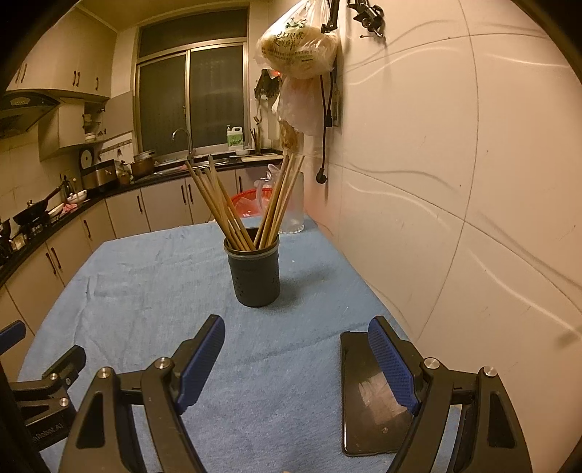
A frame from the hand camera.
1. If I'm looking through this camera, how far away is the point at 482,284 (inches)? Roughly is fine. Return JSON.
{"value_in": 9}
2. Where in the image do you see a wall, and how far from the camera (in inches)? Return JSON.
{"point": [455, 164], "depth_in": 10}
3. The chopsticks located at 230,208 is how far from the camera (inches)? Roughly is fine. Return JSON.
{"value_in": 13}
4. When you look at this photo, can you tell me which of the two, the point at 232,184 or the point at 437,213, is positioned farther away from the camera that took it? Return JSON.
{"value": "point at 232,184"}
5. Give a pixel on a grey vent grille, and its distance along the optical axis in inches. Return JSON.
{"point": null, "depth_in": null}
